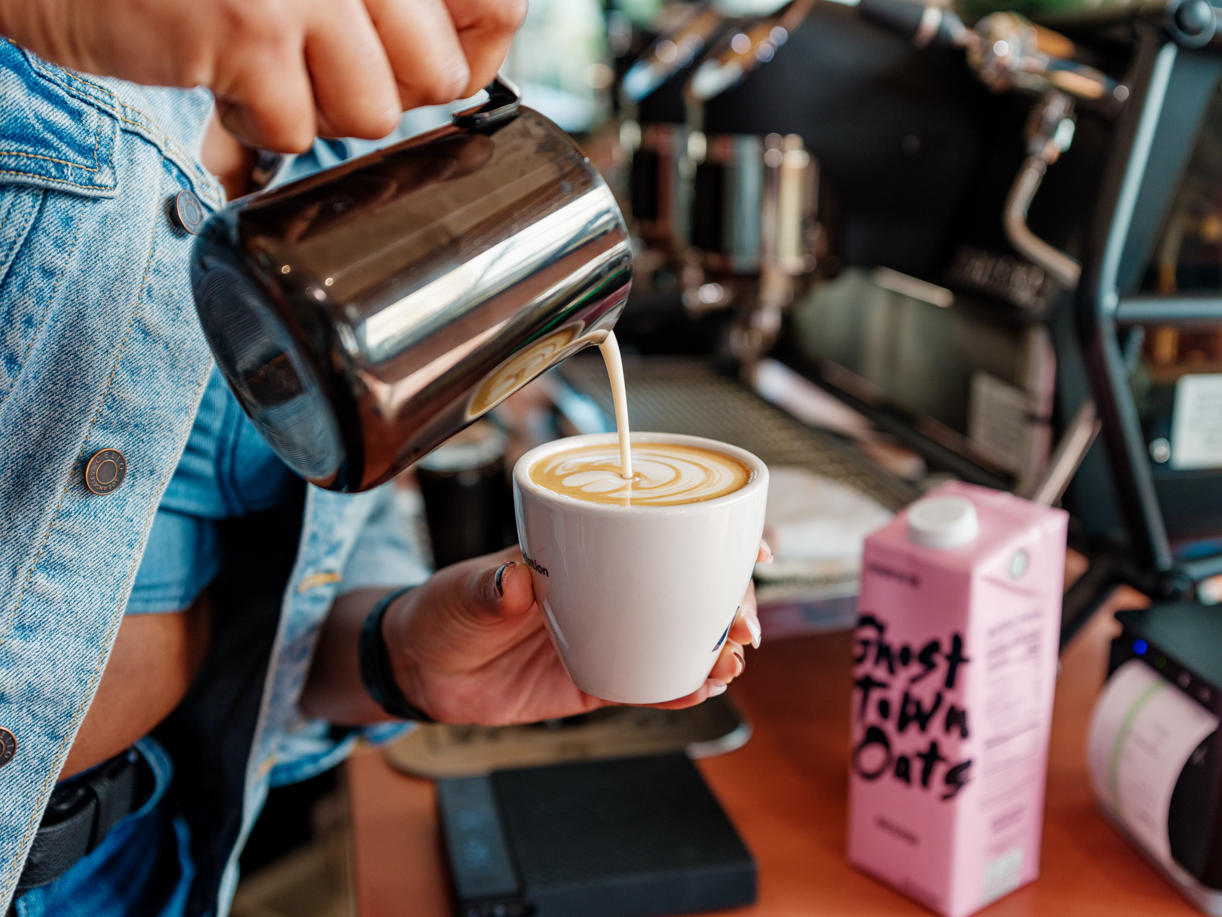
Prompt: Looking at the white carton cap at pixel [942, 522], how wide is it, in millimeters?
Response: 29mm

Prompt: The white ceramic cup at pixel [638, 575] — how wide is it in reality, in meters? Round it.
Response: 0.09m

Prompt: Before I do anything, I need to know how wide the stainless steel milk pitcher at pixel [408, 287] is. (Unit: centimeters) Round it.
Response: 9cm

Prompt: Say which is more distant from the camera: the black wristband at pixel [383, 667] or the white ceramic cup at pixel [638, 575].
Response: The black wristband

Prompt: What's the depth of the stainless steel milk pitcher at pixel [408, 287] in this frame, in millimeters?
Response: 448mm

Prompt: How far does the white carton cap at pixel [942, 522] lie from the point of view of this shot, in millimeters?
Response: 618mm

